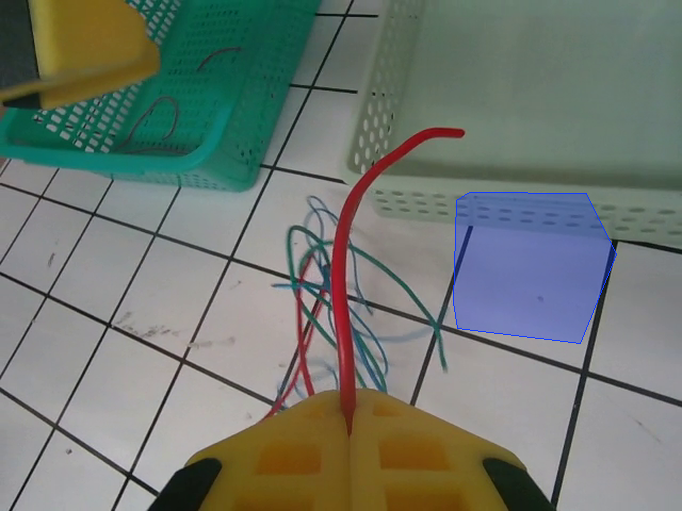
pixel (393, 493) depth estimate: 57 millimeters
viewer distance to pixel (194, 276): 398 millimeters
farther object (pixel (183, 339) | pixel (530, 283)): pixel (183, 339)
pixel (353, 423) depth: 74 millimeters
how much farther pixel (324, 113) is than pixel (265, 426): 347 millimeters
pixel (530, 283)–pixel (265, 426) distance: 277 millimeters
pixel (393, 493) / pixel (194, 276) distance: 371 millimeters
